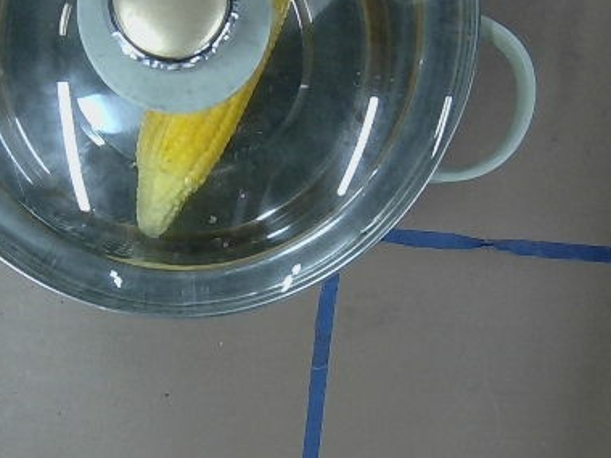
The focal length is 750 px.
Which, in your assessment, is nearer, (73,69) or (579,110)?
(73,69)

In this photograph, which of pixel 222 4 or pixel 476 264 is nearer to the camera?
pixel 222 4

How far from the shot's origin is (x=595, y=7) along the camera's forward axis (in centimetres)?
45.9

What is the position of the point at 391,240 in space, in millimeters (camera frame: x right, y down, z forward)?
(51, 7, 458)

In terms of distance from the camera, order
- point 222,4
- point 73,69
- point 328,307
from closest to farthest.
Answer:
point 222,4 < point 73,69 < point 328,307

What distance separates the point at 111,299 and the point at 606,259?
1.017 feet

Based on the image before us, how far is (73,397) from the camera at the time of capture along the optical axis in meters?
0.444

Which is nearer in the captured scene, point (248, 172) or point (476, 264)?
point (248, 172)

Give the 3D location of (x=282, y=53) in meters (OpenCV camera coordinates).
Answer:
(-0.013, -0.093, 0.407)

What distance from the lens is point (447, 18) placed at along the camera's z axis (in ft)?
1.046

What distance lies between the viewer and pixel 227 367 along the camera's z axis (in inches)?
17.84

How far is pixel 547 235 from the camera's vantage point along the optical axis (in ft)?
1.537

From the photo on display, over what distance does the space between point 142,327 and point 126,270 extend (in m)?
0.137

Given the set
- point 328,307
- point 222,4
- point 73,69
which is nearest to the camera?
point 222,4

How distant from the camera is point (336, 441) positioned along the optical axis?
0.465 m

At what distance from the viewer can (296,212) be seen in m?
0.376

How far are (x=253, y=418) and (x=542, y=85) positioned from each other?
263 mm

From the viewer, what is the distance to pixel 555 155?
1.524 ft

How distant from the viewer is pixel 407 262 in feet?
1.510

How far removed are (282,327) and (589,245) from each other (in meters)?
0.192

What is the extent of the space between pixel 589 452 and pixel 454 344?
0.114 meters

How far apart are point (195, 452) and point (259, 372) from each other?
0.215 feet

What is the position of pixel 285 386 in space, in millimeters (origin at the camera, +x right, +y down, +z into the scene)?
(-12, 97, 458)
